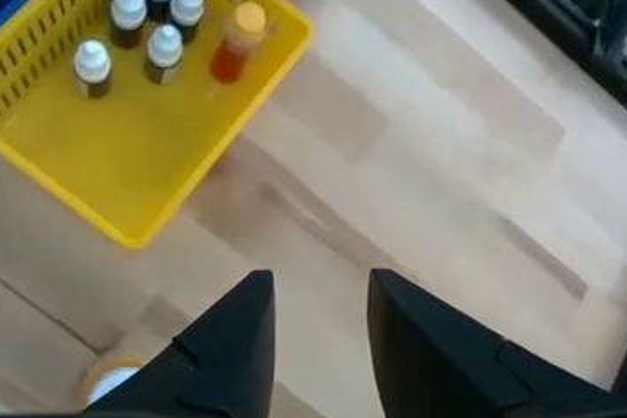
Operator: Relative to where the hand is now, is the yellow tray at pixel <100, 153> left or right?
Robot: left
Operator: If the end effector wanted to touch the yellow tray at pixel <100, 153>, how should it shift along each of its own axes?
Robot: 109 millimeters left, 29 millimeters down, 208 millimeters forward
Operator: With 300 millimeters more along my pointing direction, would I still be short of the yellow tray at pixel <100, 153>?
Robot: no
